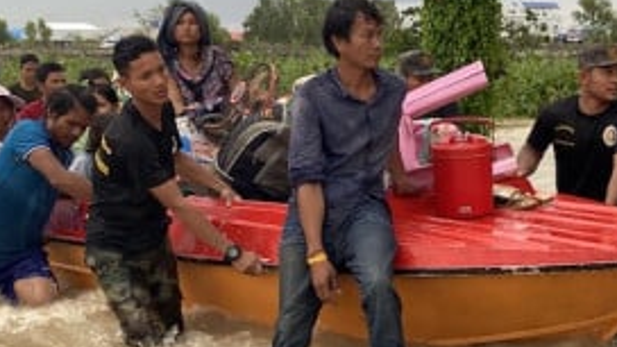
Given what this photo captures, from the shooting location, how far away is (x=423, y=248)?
206 inches

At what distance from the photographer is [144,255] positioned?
580cm

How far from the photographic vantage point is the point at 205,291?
6.23 meters

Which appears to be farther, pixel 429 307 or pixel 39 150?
pixel 39 150

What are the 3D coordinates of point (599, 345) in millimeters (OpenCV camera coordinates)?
(1416, 838, 5515)

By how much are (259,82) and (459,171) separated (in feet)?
6.02

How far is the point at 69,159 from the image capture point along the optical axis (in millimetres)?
6880

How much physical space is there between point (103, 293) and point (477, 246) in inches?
91.5

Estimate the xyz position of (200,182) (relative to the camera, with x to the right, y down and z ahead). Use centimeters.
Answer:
(-57, 5, 622)

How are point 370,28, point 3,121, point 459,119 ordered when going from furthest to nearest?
point 3,121 > point 459,119 > point 370,28

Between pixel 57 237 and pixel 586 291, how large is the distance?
3.36 meters

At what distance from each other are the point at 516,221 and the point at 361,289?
110 cm

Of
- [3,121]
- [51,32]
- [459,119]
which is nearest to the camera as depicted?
[459,119]

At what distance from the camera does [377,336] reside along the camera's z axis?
197 inches

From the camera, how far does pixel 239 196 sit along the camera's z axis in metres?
6.56

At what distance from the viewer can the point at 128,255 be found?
576 centimetres

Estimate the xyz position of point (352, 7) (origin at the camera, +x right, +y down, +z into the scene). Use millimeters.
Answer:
(188, -694, 4913)

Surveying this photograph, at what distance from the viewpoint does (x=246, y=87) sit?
7.20 meters

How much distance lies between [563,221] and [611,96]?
1.00 meters

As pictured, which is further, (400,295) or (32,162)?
(32,162)

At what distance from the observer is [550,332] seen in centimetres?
516

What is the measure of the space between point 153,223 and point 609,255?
224 centimetres
